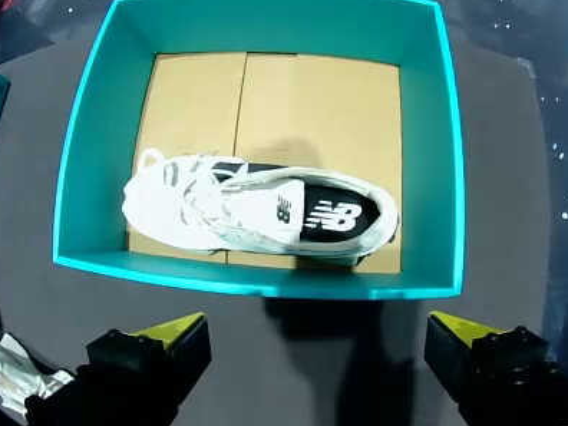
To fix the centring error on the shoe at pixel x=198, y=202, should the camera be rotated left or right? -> Left.
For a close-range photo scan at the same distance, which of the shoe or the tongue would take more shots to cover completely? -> The shoe.
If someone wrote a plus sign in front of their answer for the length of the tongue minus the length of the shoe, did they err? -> Yes.
